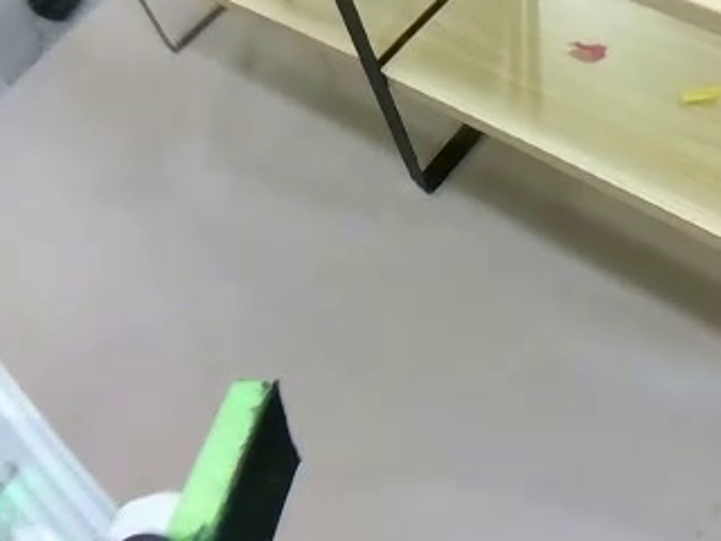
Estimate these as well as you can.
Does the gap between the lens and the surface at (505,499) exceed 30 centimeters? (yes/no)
yes
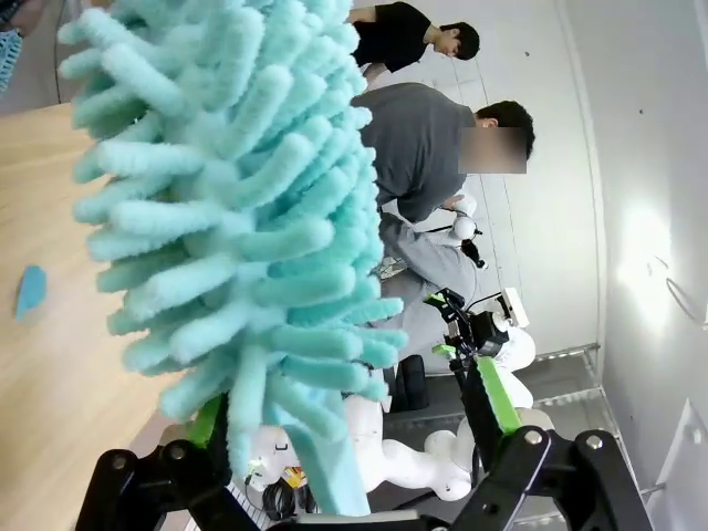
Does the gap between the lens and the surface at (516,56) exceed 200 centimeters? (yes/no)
yes
